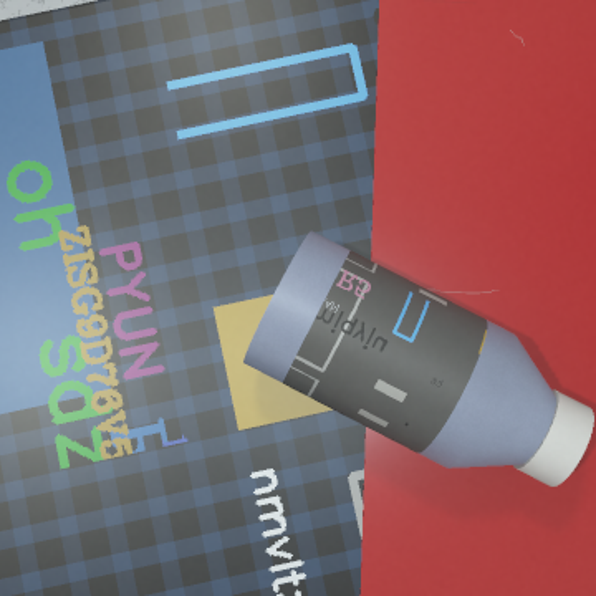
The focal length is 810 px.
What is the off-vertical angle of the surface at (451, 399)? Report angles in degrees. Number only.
78
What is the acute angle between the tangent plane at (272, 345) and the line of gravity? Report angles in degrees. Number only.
51
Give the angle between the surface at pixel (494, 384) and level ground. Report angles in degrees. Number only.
11
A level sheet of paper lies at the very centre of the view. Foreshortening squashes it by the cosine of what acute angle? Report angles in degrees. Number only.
5
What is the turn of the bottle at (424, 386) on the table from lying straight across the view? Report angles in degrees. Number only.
27
